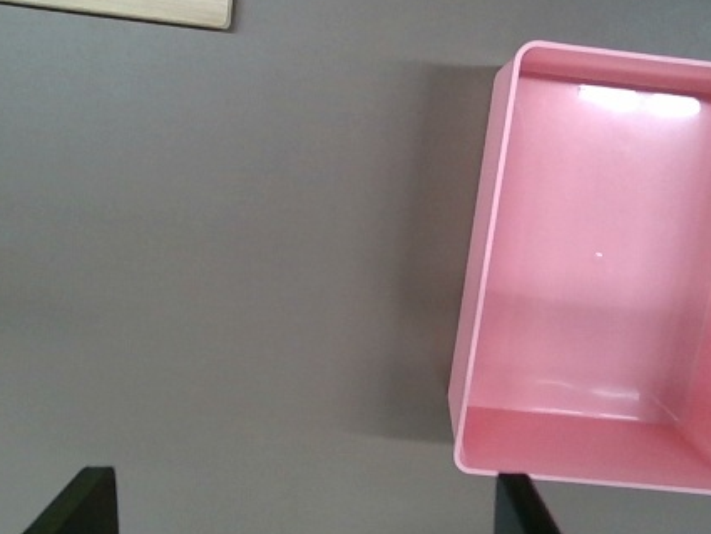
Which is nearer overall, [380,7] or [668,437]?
[380,7]

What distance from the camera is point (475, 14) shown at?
513mm

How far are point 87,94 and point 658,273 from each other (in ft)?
1.67

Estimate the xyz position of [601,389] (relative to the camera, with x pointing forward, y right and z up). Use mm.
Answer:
(588, 223, -110)

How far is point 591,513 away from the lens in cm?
61.7

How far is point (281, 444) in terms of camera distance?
599 millimetres

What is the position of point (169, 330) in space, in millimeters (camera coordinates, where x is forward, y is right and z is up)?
(574, -164, -56)

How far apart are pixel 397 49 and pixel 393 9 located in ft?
0.10

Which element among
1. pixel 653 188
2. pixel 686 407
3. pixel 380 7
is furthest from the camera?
pixel 686 407

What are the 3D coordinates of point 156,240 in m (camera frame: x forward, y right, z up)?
(0.554, -0.171, 0.023)

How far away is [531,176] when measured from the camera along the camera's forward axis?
1.781 ft

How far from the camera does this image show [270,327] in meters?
0.57

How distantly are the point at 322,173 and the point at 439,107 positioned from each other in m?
0.11

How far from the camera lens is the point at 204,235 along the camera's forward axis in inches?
21.79

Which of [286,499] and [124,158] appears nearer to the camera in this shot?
[124,158]

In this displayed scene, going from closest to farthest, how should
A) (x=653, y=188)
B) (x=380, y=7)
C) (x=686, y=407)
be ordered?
(x=380, y=7), (x=653, y=188), (x=686, y=407)

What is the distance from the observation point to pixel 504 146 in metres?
0.44

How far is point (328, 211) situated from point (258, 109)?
0.10 meters

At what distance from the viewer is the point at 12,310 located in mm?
568

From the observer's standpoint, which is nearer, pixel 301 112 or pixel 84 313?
pixel 301 112

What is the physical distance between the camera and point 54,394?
587 millimetres

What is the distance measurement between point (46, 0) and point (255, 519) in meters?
0.49

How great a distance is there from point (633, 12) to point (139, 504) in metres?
0.61
